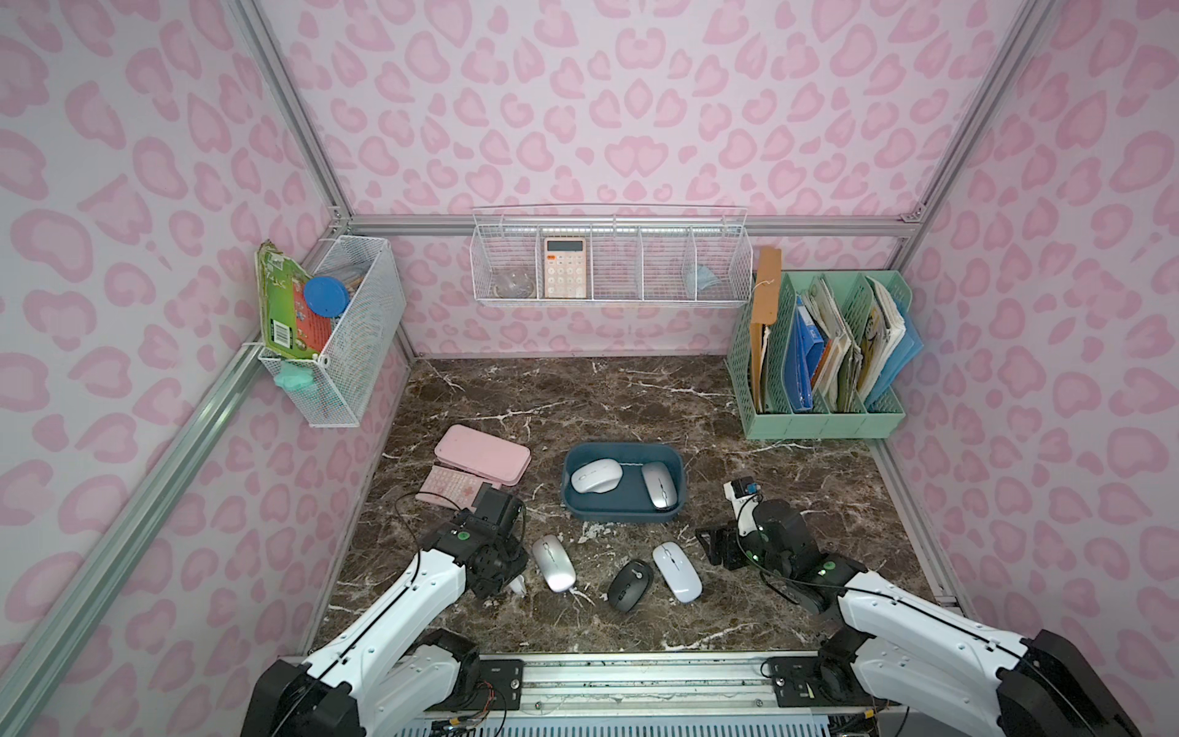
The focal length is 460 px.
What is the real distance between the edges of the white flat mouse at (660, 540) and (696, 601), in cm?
12.2
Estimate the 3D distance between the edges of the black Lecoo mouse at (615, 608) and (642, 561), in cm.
9.5
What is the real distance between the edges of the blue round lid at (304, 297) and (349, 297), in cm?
7.4
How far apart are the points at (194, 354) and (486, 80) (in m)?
0.626
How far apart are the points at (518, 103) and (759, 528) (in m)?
0.824
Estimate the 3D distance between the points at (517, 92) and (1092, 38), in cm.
85.7
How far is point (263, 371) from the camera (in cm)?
70.1
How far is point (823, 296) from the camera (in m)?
0.976
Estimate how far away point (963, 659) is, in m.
0.465
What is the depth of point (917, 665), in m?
0.574
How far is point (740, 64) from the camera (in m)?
0.775
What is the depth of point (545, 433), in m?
1.075
